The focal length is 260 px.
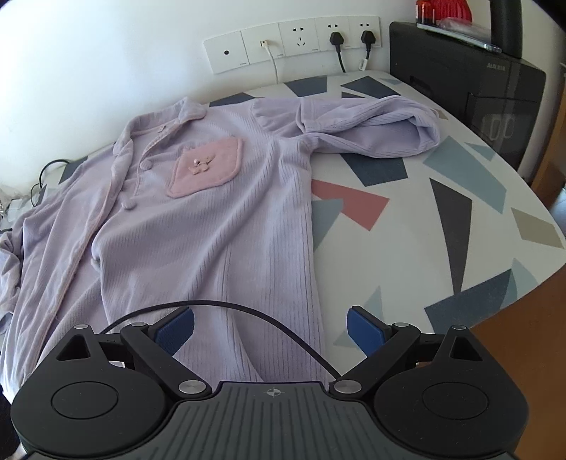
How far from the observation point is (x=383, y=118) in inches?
11.75

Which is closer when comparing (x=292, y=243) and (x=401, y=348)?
(x=401, y=348)

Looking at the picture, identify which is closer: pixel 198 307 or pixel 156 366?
pixel 156 366

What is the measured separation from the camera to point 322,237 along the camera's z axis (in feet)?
0.85

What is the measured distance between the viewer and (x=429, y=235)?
23.4 cm

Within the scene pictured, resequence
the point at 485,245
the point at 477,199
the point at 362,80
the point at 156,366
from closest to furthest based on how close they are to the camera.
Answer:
1. the point at 156,366
2. the point at 485,245
3. the point at 477,199
4. the point at 362,80

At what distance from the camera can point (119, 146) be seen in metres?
0.45

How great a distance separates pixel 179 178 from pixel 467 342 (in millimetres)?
366

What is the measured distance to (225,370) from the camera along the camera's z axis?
19.0 centimetres

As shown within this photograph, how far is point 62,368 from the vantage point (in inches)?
2.02

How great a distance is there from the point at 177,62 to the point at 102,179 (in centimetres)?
30.7

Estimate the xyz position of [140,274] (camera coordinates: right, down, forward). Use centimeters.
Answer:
(-13.6, 3.0, 25.8)

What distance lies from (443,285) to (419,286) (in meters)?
0.03

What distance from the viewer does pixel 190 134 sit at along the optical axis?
1.389 ft

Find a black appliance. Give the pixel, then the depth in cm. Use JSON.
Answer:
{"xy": [467, 81], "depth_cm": 30.1}

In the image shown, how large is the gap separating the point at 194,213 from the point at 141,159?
18.5cm

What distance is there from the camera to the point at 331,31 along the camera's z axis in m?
0.45

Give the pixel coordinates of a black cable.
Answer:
[226, 304]

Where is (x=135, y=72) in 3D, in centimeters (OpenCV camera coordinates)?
(-30.7, -39.9, 45.7)
